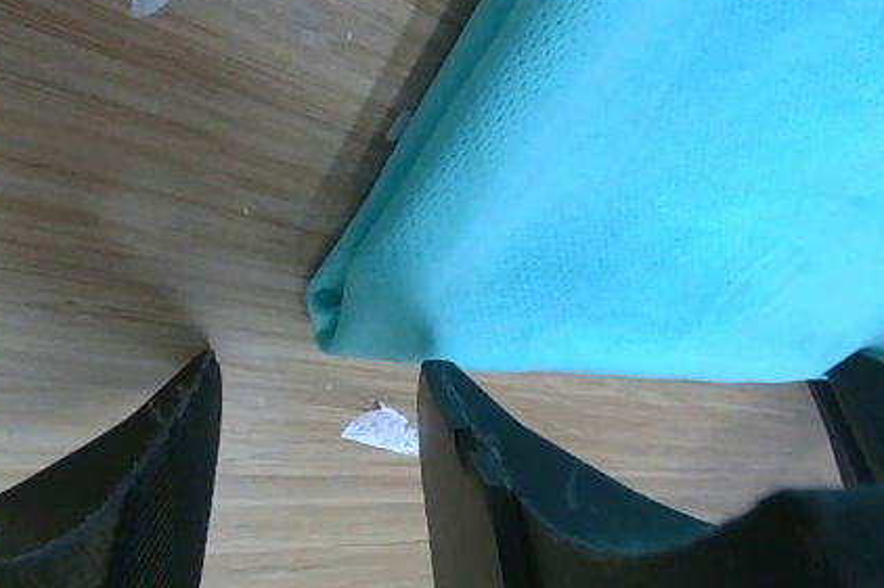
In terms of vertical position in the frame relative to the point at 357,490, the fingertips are further up.
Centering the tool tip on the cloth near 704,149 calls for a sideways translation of 7.3 cm right.
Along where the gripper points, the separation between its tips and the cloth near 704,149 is 3.7 cm.
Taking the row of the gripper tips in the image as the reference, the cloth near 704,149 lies above it.
